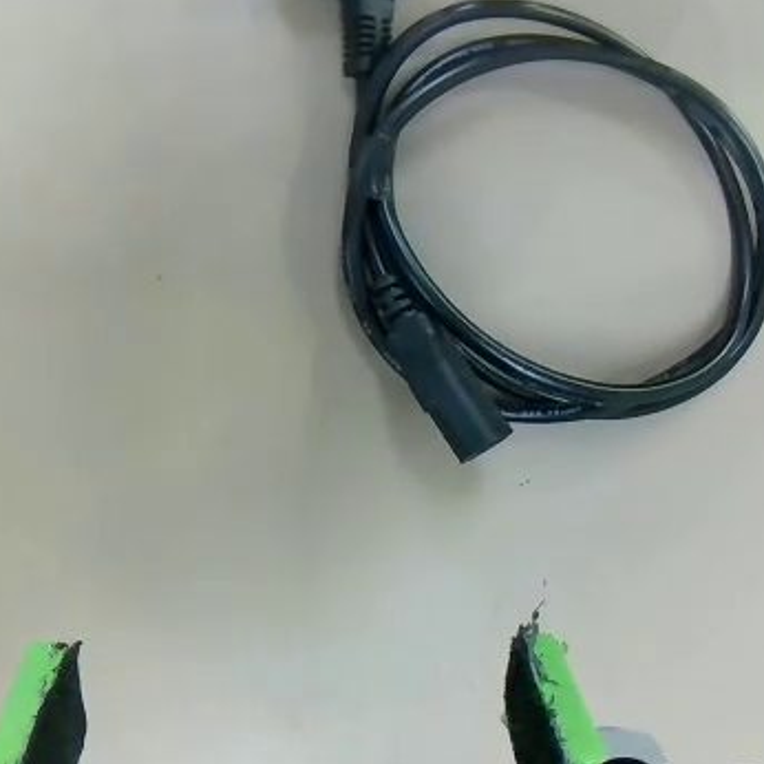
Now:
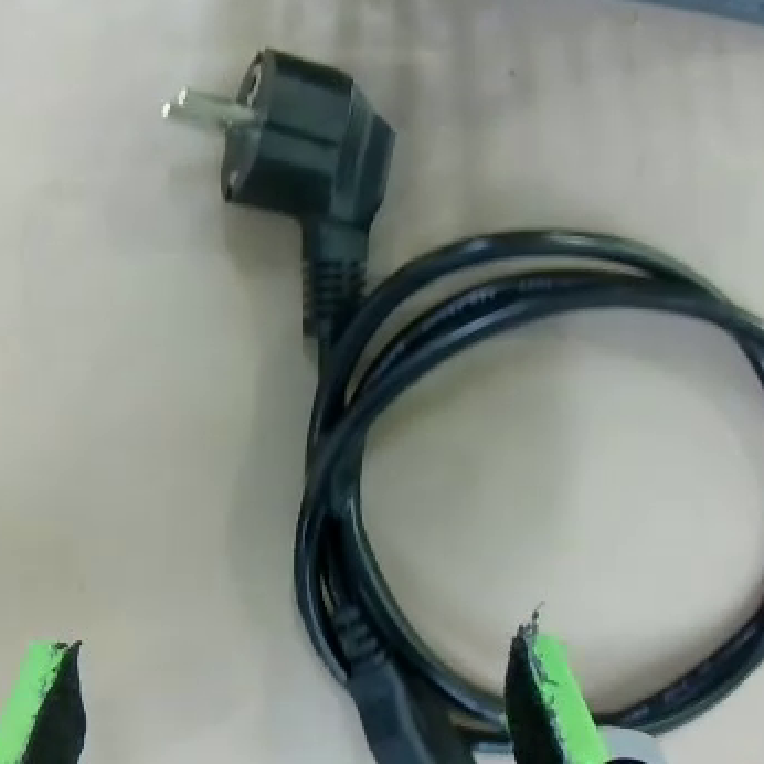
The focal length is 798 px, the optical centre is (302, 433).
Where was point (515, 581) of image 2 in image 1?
[517, 279]
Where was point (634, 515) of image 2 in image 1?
[609, 234]
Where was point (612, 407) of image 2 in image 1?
[584, 148]
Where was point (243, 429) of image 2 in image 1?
[296, 147]
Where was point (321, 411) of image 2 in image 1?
[360, 126]
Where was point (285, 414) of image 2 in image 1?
[329, 137]
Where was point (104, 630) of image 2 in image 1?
[177, 315]
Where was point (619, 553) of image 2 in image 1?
[599, 263]
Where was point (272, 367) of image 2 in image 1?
[318, 102]
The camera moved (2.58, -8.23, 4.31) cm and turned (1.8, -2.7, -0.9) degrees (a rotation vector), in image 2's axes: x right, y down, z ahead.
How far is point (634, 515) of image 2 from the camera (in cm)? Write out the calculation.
Same point in image 1: (609, 234)
Lens distortion: too large to triangulate
Estimated depth: about 21.0 cm
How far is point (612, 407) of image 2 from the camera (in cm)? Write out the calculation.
Same point in image 1: (584, 148)
Lens distortion: too large to triangulate
Estimated depth: about 20.8 cm
